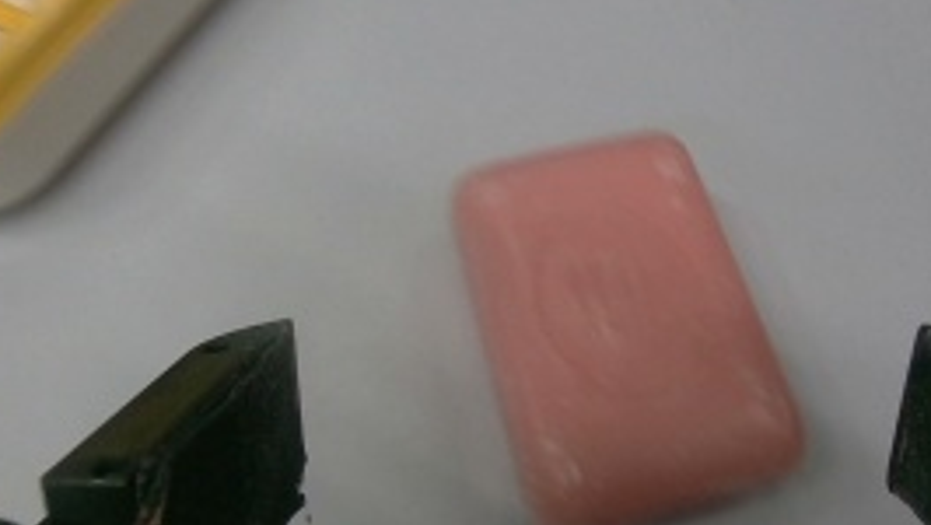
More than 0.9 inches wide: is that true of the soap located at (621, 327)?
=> yes
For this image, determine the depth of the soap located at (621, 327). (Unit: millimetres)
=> 143 millimetres
